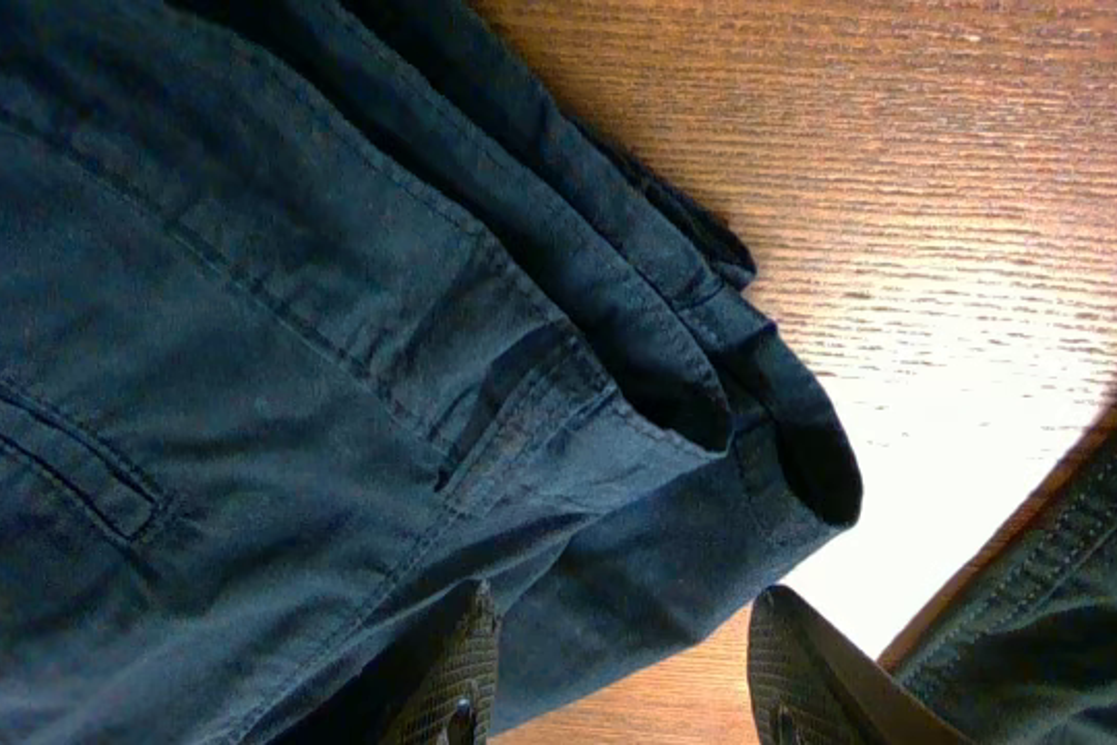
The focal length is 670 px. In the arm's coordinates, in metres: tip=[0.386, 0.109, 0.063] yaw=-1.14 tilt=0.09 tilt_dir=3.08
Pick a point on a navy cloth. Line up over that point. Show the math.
Navy cloth: pixel (381, 369)
Going straight down, the gripper lands at: (632, 402)
Offset right in the picture ≈ -0.054 m
Offset up in the picture ≈ 0.006 m
Picture right, in the arm's axes = (cos(yaw), sin(yaw)) = (cos(-1.14), sin(-1.14)) = (0.418, -0.909)
Picture up, in the arm's axes = (-sin(yaw), cos(yaw)) = (0.909, 0.418)
Move = offset right · picture right + offset up · picture up = -0.054 · (0.418, -0.909) + 0.006 · (0.909, 0.418) = (-0.017, 0.052) m
New position = tip + move = (0.386, 0.109) + (-0.017, 0.052) = (0.369, 0.161) m
Distance to move = √((-0.017)² + 0.052²) = 0.055 m
Lined up already (within 0.02 m)? 0.055 ≥ 0.02, so no
